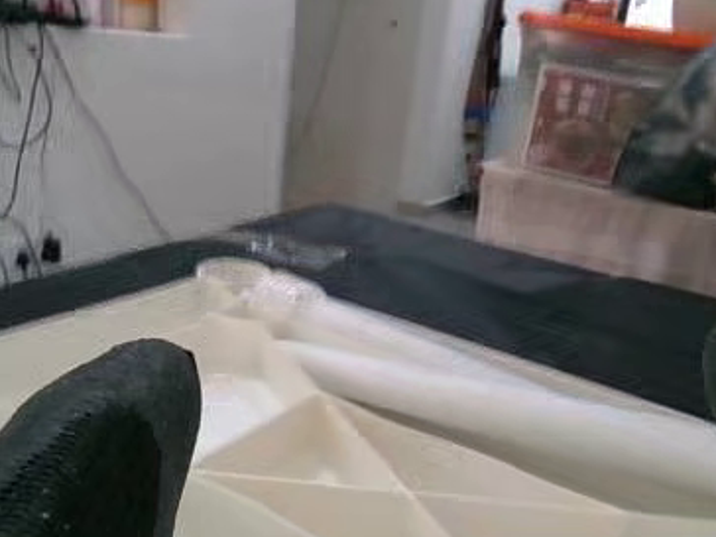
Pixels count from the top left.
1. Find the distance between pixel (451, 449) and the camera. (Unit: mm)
391 millimetres
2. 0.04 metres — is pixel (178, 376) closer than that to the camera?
no
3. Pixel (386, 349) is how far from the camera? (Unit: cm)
46.9 centimetres
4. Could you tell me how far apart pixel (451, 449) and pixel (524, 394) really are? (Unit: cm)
4.9 centimetres
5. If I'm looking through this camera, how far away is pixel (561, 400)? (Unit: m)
0.399 metres
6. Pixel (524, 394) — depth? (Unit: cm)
40.7 centimetres
